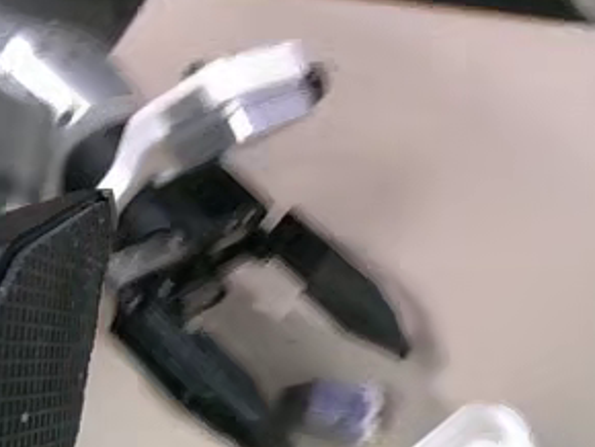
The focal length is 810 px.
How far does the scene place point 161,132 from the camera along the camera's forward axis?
284mm

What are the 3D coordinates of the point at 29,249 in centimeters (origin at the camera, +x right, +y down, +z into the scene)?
(-2.5, 0.2, 7.6)

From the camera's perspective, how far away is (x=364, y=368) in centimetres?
35.1

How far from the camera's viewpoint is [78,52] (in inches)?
12.83

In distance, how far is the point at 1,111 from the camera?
1.037 feet

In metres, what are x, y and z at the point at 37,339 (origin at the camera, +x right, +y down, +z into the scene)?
(-0.024, 0.011, 0.077)

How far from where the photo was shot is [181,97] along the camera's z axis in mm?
281

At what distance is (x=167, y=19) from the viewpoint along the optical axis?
0.638 m

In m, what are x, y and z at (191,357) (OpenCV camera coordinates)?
(-0.036, 0.046, 0.287)

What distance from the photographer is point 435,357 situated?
360 mm

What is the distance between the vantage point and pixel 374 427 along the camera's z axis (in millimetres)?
325

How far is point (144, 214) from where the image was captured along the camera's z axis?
0.292 metres
